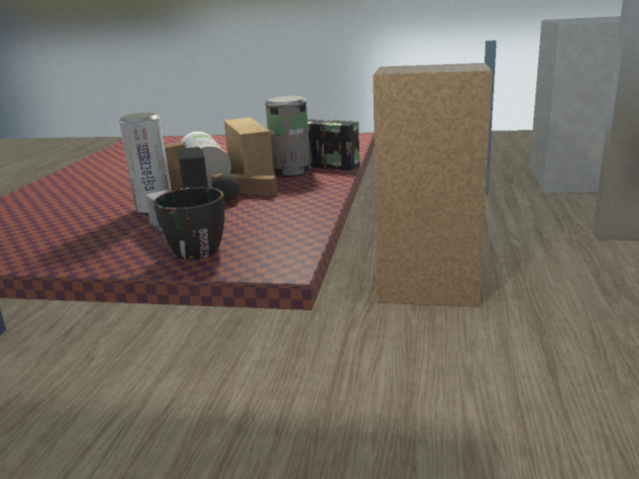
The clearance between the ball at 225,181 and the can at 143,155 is 58 millimetres.
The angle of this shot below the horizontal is 22°.
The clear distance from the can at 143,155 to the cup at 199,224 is 121 millimetres.
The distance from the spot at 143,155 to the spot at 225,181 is 117 millimetres.
